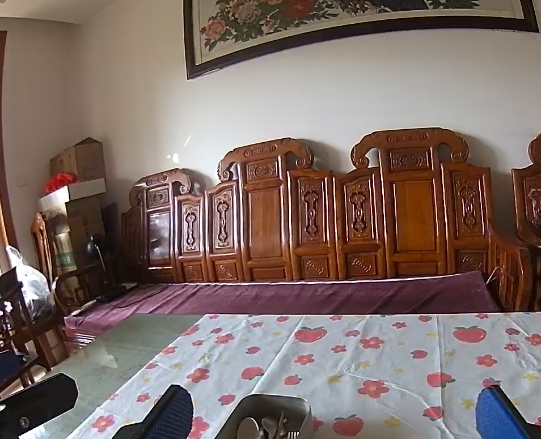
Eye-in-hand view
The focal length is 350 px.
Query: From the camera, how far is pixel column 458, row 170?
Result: 1.34 m
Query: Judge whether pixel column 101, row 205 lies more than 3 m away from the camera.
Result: No
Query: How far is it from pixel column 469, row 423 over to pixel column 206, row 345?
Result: 0.66 m
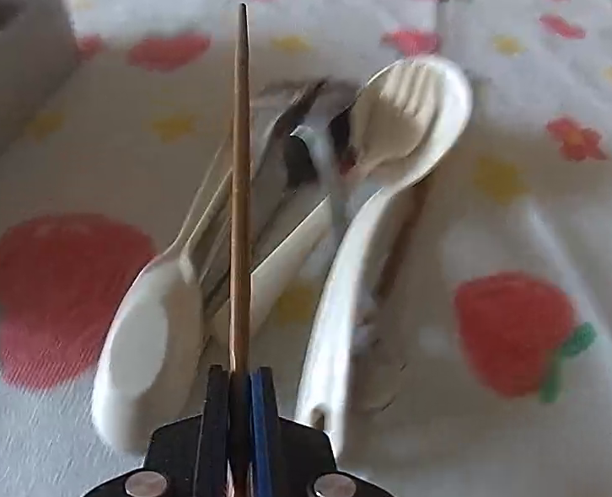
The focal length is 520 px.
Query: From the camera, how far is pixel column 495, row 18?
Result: 0.32 m
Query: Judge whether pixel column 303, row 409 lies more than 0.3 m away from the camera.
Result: No
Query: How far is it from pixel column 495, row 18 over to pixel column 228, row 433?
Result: 0.33 m
